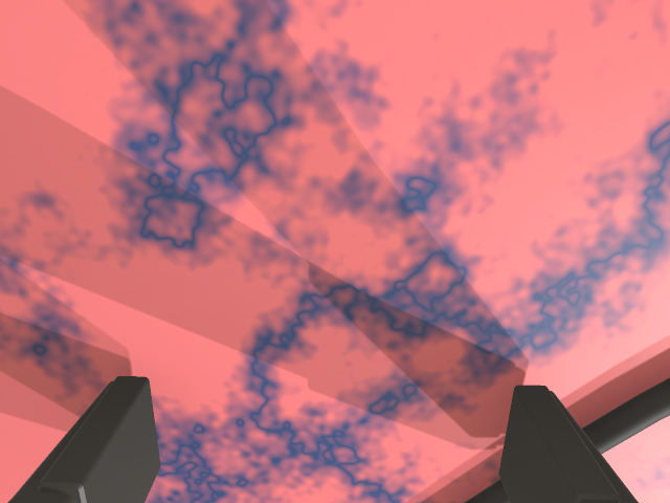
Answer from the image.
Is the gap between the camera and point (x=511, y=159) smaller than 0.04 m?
no

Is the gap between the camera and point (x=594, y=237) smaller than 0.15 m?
yes

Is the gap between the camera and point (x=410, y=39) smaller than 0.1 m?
yes

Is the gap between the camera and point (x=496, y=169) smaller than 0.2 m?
yes

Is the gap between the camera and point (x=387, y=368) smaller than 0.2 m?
yes

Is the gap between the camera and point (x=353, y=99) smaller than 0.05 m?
no

